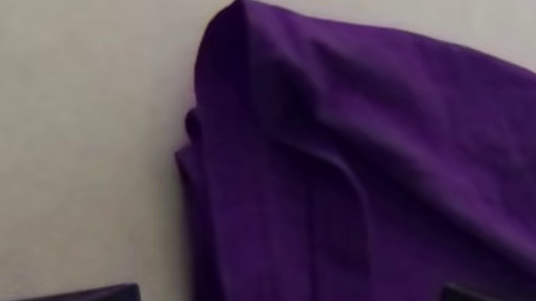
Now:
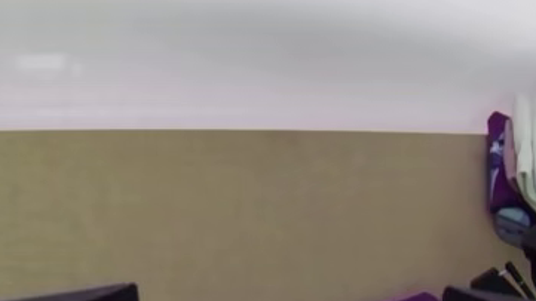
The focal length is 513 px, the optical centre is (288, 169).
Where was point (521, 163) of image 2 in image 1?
out of view
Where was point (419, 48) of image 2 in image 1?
out of view
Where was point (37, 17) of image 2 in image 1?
out of view
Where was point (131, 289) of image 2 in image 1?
on the gripper
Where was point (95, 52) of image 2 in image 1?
out of view
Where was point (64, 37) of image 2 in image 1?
out of view
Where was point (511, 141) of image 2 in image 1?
out of view
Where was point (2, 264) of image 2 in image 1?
out of view
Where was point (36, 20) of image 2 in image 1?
out of view
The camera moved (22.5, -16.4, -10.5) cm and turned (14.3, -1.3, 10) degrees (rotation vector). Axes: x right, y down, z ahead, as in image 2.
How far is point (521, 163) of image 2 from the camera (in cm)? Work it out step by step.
Match in image 1: out of view, so can't triangulate
Estimated depth ≈ 61.5 cm
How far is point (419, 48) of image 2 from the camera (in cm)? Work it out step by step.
Match in image 1: out of view, so can't triangulate
Estimated depth ≈ 60.7 cm
